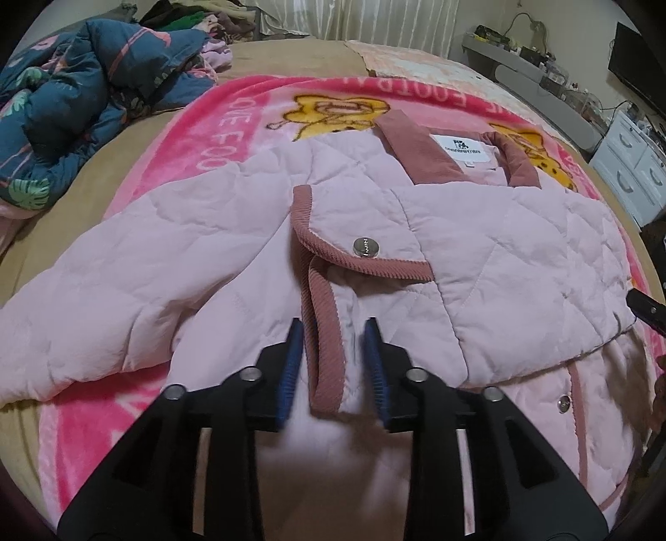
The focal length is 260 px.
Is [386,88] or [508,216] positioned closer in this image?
[508,216]

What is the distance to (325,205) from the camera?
0.16 m

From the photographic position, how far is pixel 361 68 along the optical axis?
1.984 feet

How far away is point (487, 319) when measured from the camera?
4.67 inches

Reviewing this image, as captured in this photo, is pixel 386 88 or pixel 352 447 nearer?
pixel 352 447

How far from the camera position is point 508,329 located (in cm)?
11.4

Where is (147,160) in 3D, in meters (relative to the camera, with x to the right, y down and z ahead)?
(-0.277, -0.156, 0.286)

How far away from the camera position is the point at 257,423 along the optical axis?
64 mm

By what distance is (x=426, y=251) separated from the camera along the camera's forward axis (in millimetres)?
145

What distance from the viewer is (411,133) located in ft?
0.80

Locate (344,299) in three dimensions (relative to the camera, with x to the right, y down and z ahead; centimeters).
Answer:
(0.6, 1.7, 13.0)

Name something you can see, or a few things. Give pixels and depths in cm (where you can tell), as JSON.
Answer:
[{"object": "blue floral quilt", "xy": [63, 104]}, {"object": "dusty-rose collar", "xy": [421, 154], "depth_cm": 23.1}, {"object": "metal snap", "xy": [365, 249], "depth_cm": 14.0}, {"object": "pink cartoon blanket", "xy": [217, 137], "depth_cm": 30.9}, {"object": "pale pink quilted jacket", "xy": [500, 266], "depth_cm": 13.8}]

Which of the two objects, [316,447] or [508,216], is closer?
[316,447]

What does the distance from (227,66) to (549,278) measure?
0.96 m

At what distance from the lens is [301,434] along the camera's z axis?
0.11 metres

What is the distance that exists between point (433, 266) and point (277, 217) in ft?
0.38

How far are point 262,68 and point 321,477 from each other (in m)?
0.89

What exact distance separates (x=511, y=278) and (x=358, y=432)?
127mm
